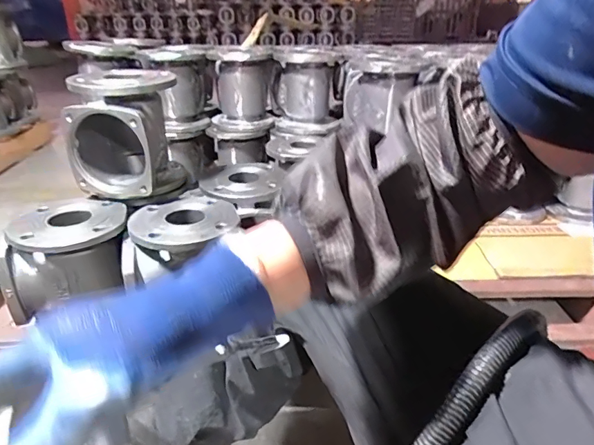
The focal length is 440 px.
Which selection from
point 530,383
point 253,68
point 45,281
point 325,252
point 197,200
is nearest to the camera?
point 325,252

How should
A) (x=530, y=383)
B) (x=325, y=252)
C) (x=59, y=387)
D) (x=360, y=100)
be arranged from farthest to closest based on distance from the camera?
1. (x=360, y=100)
2. (x=530, y=383)
3. (x=325, y=252)
4. (x=59, y=387)

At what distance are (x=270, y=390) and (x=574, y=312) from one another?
0.720 metres

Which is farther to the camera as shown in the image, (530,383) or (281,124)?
(281,124)

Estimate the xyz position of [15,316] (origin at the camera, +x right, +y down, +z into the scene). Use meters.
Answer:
(-0.447, 0.150, 0.704)

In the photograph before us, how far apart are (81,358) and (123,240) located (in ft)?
1.728

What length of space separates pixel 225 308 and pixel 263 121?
1.084 metres

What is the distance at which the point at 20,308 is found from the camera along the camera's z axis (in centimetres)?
70.4

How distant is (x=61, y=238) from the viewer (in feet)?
2.205

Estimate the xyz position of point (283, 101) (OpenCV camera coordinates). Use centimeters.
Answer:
(-3.9, -34.3, 126.0)

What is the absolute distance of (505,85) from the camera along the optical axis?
0.255 metres

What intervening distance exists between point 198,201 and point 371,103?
46.0 cm

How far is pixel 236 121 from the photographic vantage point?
1224 millimetres

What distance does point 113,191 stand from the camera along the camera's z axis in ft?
2.597

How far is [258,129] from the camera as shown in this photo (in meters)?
1.264

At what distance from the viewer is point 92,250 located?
2.311ft

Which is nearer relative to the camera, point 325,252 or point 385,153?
point 325,252

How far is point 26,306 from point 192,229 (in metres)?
0.297

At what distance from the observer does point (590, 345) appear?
2.413 feet

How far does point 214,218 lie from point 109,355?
21.26 inches

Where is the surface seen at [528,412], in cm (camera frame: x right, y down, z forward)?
(16.4, 13.5, 31.4)

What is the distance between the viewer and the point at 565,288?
884mm

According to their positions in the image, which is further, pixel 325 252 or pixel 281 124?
pixel 281 124
